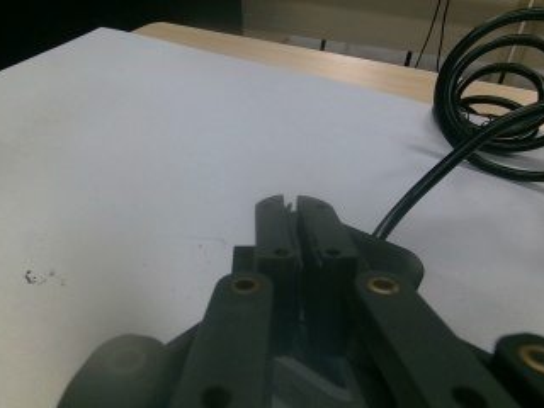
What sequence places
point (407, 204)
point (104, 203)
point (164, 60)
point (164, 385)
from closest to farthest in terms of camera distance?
1. point (164, 385)
2. point (407, 204)
3. point (104, 203)
4. point (164, 60)

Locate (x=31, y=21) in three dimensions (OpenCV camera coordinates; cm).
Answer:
(-47.6, -36.2, 70.7)

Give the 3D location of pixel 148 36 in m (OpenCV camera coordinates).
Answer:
(-0.184, -0.250, 0.543)

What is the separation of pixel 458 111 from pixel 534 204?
8.4cm

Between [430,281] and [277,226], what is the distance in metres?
0.14

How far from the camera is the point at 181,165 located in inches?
11.28

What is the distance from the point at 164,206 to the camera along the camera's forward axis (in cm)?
25.4

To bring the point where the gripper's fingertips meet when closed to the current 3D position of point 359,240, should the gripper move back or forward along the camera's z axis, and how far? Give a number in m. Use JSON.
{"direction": "forward", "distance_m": 0.031}

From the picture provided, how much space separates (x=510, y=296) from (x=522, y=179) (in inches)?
3.58

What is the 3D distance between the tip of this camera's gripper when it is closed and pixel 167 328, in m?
0.11

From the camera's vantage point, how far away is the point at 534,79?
10.53 inches

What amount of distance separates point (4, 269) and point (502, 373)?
264 mm

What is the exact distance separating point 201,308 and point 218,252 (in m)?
0.04

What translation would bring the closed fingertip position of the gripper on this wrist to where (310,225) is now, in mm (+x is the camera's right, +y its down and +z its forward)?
(5, -1, -20)

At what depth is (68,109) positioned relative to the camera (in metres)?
0.37

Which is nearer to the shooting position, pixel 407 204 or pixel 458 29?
pixel 407 204

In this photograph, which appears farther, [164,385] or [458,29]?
[458,29]

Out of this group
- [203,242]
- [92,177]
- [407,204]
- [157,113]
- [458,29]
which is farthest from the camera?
[458,29]

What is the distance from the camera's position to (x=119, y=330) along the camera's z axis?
189 mm

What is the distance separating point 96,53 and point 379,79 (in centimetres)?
36.0

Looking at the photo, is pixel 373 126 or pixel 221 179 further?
pixel 373 126

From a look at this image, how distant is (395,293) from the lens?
0.227 feet

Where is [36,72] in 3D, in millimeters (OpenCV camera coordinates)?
(-296, -166, 450)

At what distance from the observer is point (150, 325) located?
19.0cm

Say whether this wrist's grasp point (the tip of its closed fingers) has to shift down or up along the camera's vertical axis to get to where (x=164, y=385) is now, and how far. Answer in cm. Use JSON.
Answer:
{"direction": "down", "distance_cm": 2.0}

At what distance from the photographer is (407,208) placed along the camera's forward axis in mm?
193

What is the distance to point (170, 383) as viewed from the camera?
5.5 centimetres
